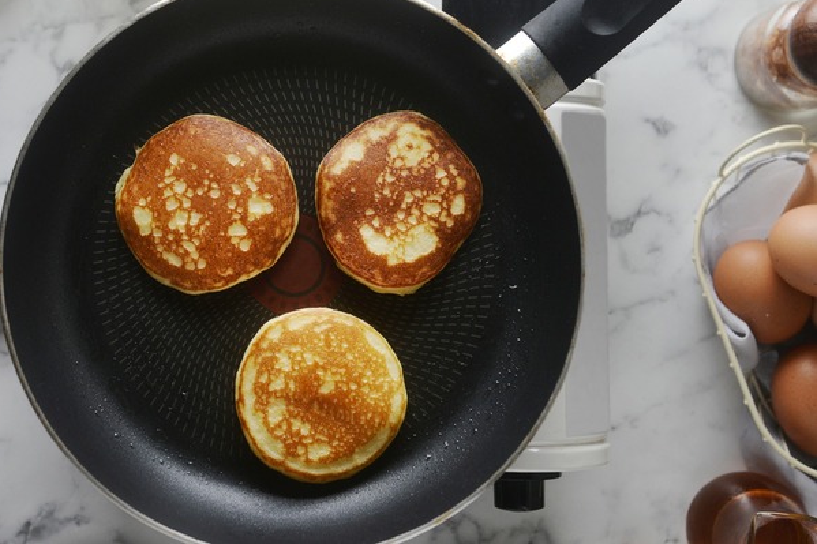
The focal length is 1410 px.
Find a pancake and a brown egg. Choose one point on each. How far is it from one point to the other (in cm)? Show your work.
Pancake: at (206, 205), depth: about 66.1 cm
Brown egg: at (760, 293), depth: about 65.9 cm
Difference across the image: about 26.3 cm
Depth difference = 66.1 - 65.9 = 0.2 cm
Distance = sqrt(difference across the image^2 + depth difference^2) = sqrt(26.3^2 + 0.2^2) = 26.3 cm
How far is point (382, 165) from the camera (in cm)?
65.9
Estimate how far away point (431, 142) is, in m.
0.663
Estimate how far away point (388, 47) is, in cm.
66.9
